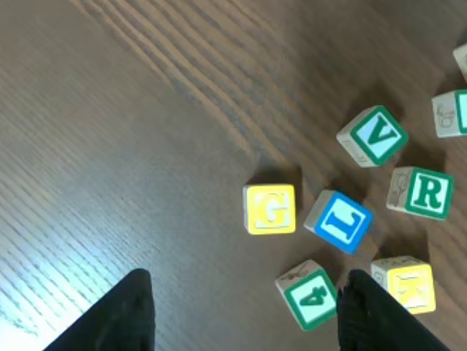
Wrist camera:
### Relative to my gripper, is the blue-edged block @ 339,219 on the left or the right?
right

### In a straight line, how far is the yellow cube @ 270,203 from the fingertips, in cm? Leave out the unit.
19.7

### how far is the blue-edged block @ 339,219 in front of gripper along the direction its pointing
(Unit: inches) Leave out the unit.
6.7

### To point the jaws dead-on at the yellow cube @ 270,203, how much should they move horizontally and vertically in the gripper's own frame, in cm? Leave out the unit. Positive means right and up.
[1.7, -9.6]

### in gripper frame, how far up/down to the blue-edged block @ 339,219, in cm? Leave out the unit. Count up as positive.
-10.6

